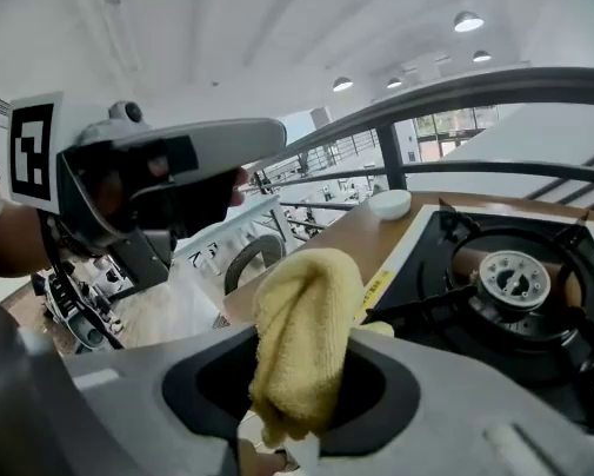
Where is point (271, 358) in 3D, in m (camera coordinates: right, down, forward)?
(-0.013, 0.061, 0.079)

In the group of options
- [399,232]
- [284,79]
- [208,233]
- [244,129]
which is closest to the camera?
[244,129]

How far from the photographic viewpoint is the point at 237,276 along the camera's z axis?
958 millimetres

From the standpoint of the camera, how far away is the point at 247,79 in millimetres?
3286

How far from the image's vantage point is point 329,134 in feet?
2.327

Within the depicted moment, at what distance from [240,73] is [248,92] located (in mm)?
496

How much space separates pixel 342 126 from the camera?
63.1cm

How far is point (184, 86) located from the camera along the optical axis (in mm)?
2653

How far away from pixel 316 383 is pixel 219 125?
14.1 centimetres

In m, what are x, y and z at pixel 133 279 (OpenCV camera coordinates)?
(-0.123, 0.032, 0.104)

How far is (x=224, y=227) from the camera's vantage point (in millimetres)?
1067

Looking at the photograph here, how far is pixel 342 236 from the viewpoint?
422 mm

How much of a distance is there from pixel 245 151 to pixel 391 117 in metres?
0.594

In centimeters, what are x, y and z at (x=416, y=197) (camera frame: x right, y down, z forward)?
(33.9, -11.4, 44.1)

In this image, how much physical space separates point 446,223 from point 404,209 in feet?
0.325

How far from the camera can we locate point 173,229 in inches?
5.17

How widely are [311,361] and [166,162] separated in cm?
12.7

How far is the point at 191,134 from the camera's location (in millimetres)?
81

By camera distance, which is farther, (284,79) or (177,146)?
(284,79)

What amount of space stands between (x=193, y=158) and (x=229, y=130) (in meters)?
0.027

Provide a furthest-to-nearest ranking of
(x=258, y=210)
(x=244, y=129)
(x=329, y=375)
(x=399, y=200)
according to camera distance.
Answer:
(x=258, y=210) → (x=399, y=200) → (x=244, y=129) → (x=329, y=375)

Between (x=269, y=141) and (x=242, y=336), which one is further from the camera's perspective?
(x=269, y=141)

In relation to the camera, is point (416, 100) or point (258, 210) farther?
point (258, 210)
